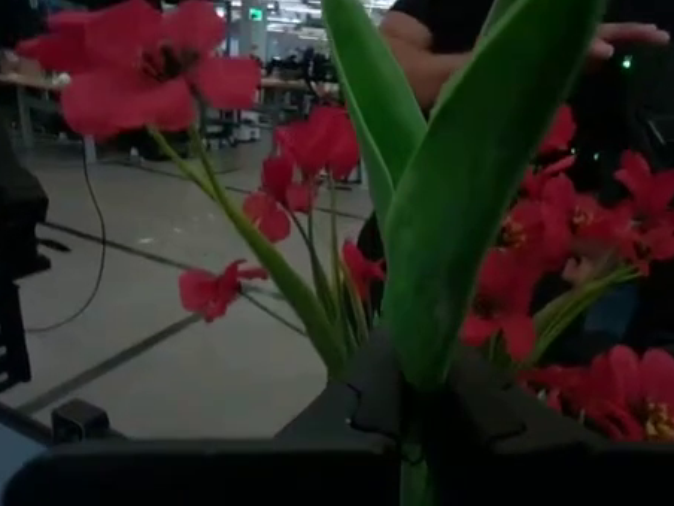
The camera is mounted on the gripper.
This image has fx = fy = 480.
Which is further off, point [671, 339] or point [574, 193]? point [671, 339]
Based on this photo, what's the distance between point [26, 426] and point [137, 417]? Roughly is fine. approx. 1347 millimeters
In three-dimensional space, how far apart are point [513, 264] and point [671, 339]? Roughly is fine. approx. 104 millimeters
